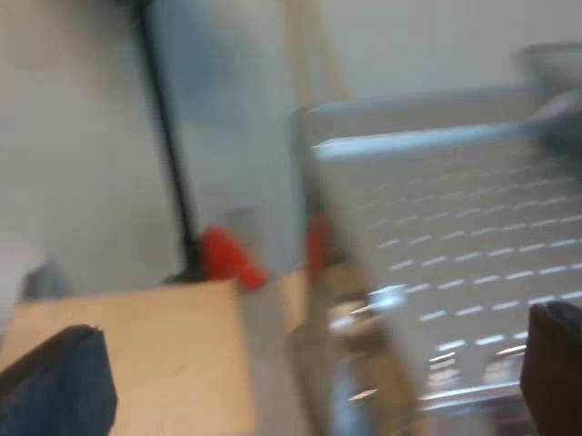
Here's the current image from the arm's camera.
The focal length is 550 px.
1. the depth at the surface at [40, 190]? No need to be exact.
Its depth is about 975 millimeters.
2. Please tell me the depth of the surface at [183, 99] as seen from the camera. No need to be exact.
About 874 millimeters from the camera.
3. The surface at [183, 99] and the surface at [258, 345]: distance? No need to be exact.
About 462 millimeters apart.
